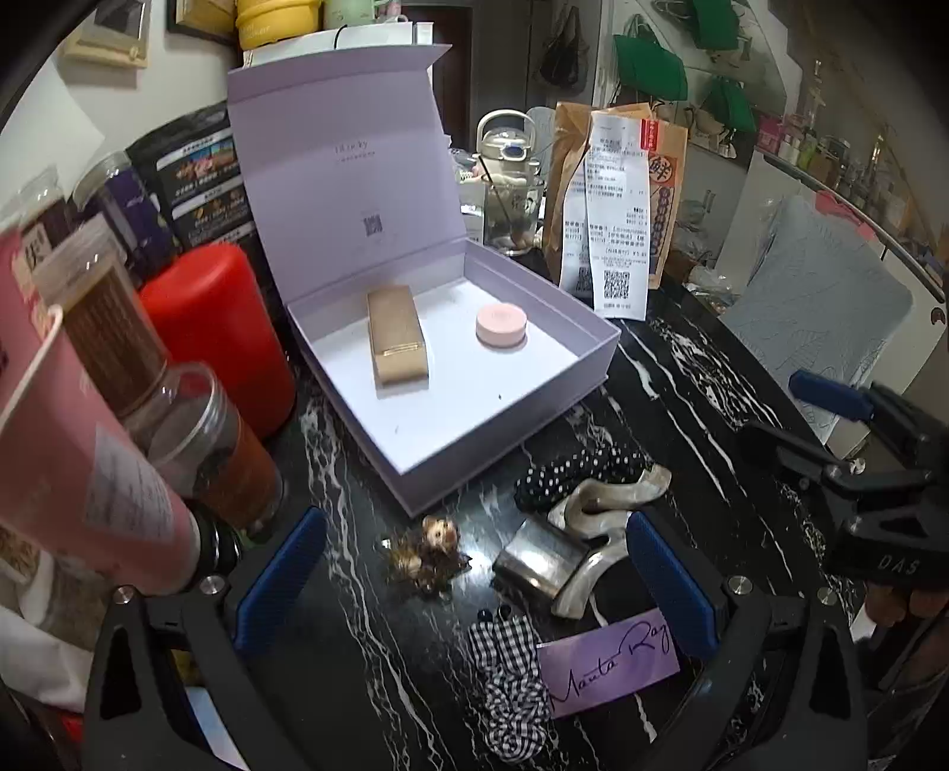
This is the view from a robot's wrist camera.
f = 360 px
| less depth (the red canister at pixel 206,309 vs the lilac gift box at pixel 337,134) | the red canister |
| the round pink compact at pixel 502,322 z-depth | 13.6 inches |
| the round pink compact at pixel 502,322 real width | 1.9 inches |
